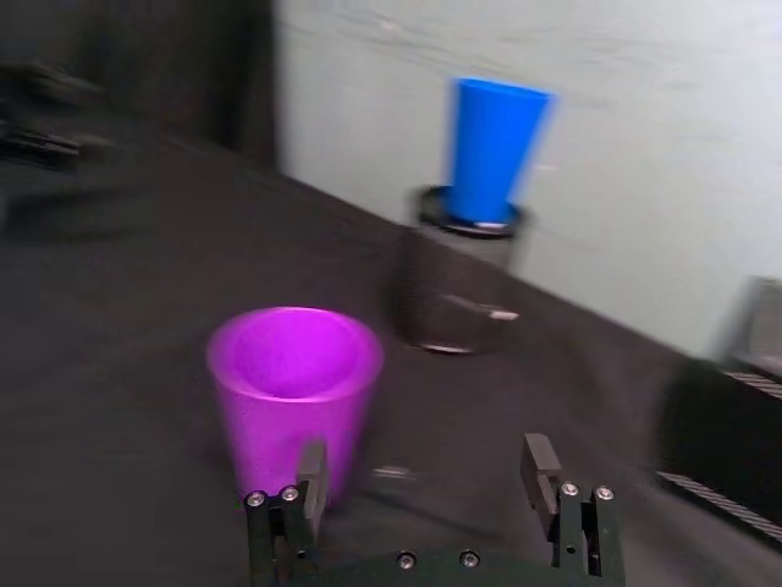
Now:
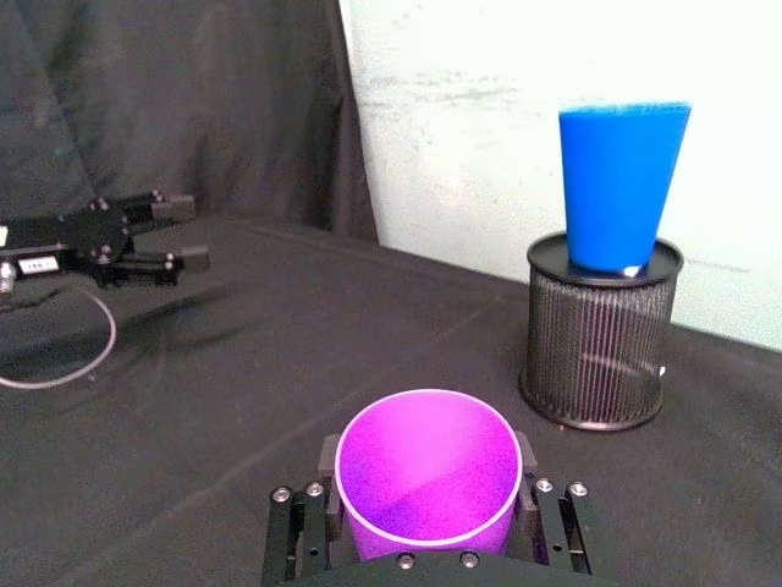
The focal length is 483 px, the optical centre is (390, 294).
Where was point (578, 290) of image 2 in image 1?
[448, 233]
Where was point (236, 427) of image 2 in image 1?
[121, 318]
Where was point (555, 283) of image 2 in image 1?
[431, 225]
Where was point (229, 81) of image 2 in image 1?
out of view
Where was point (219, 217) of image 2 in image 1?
[110, 112]
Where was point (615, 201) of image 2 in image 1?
[488, 163]
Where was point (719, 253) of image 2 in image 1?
[575, 233]
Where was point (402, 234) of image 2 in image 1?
[306, 168]
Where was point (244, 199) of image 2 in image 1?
[141, 99]
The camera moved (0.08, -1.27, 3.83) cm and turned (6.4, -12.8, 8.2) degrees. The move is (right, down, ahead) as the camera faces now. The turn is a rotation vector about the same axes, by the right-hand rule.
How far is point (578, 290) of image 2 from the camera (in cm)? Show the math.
In image 1: (448, 233)
Lens distortion: small
Without the rotation = (448, 233) rotated by (-6.4, 12.8, -8.2) degrees = (555, 270)
Shift in x = 555 - 578 = -23 px
Pixels from centre = 555 - 390 = 165 px
Depth = (focal length × move right - pixels from centre × move ahead) / shift = (483 × 0.08 - 165 × 3.83) / (-23) = (38.64 - 631.95) / (-23) = -593.31 / (-23) = 25.8 cm
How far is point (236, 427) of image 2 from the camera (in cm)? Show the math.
In image 1: (121, 318)
Lens distortion: small
Without the rotation = (121, 318) rotated by (-6.4, 12.8, -8.2) degrees = (255, 396)
Shift in y = 396 - 427 = -31 px
Pixels from centre = 396 - 294 = 102 px
Depth = (focal length × move down - pixels from centre × move ahead) / shift = (483 × (-1.27) - 102 × 3.83) / (-31) = (-613.41 - 390.66) / (-31) = -1004.07 / (-31) = 32.4 cm
